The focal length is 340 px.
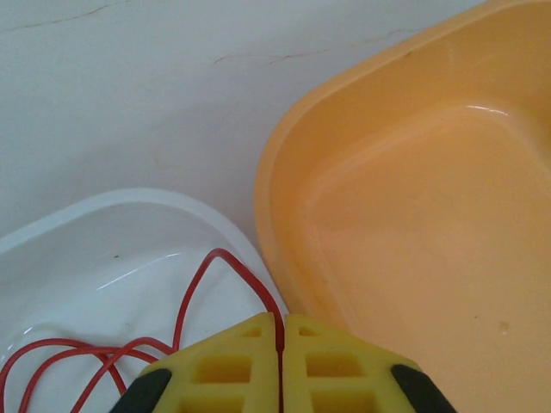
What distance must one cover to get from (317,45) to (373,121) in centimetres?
7.4

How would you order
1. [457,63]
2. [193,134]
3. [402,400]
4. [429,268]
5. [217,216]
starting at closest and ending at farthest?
1. [402,400]
2. [217,216]
3. [457,63]
4. [429,268]
5. [193,134]

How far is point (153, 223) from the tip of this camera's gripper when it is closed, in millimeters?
69

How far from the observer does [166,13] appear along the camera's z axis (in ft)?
0.68

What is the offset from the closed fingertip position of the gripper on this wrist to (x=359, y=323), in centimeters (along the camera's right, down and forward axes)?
(3.8, 2.0, 6.6)

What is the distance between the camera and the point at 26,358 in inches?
6.38

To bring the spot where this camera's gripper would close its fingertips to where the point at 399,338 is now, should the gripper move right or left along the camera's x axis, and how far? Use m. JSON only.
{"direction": "right", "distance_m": 0.056}

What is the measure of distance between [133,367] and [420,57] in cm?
18.5

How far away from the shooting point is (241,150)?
186 mm

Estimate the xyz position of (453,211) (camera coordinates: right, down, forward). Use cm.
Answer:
(8.9, 0.3, 16.9)

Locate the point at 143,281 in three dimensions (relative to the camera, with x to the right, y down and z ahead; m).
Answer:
(-0.066, 0.038, 0.168)

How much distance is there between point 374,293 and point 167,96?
15.6cm

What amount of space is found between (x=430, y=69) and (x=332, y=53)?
73 millimetres

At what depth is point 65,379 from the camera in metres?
0.16

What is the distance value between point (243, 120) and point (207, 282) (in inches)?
3.56

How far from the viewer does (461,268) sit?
0.16m

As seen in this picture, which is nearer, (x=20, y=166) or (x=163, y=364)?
(x=163, y=364)

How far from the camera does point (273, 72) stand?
19.5cm

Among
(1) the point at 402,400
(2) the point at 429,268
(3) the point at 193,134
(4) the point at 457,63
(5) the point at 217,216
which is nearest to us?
(1) the point at 402,400

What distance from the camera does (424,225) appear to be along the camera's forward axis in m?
0.17

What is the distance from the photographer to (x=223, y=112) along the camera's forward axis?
7.54 inches

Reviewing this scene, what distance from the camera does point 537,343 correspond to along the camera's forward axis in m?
0.15

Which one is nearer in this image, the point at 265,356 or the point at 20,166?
the point at 265,356

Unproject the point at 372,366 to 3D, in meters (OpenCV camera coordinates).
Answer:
(0.018, 0.031, 0.064)

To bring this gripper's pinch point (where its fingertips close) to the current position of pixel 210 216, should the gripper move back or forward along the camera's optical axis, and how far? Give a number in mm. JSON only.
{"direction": "forward", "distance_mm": 20}

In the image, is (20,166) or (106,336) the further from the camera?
(20,166)

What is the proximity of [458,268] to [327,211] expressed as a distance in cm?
6.9
